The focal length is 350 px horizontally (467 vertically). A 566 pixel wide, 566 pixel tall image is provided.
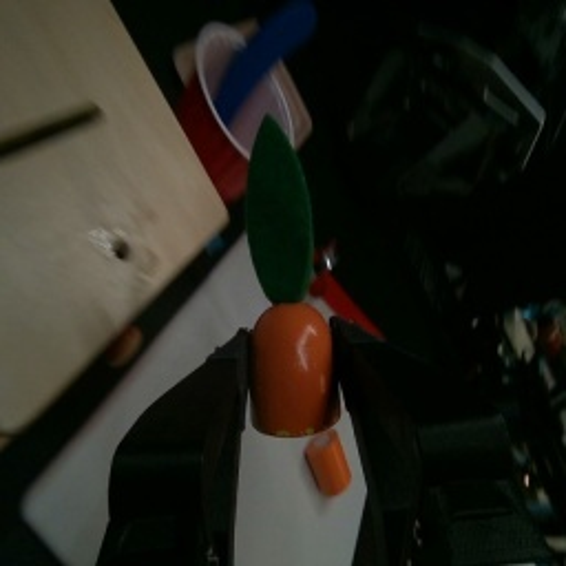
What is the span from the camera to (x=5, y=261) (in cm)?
13.4

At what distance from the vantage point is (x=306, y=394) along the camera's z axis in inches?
4.47

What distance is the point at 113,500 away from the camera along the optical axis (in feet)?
0.23

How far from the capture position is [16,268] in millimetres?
136

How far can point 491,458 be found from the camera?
0.07 meters

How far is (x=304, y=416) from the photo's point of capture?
11.3cm

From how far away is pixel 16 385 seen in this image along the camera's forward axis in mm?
129
